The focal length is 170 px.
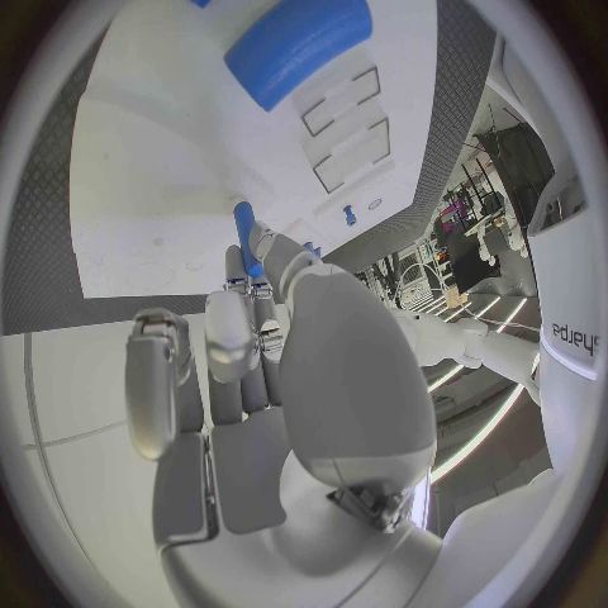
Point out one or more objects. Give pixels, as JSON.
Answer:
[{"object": "blue peg", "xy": [246, 236]}]

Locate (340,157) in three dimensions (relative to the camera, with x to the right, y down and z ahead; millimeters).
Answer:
(34, -96, 118)

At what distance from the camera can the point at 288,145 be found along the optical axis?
11.1 cm

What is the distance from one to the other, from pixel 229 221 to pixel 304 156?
90mm

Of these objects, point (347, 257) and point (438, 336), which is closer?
point (438, 336)

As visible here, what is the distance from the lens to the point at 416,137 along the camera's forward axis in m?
0.126

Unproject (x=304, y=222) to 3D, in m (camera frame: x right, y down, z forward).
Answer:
(0.009, -0.087, 0.218)

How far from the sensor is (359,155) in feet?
0.397

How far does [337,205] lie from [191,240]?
17.9 centimetres

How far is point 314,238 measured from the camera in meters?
0.268

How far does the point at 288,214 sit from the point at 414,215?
35.2cm

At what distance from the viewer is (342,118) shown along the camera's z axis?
0.298 ft

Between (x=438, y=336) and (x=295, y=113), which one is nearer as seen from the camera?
(x=295, y=113)

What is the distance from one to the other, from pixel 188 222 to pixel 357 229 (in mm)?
273

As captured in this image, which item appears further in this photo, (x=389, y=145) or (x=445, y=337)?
(x=445, y=337)

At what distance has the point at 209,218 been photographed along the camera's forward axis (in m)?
0.145

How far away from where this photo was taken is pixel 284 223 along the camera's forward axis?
0.208 meters

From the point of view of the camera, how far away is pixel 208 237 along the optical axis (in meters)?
0.169
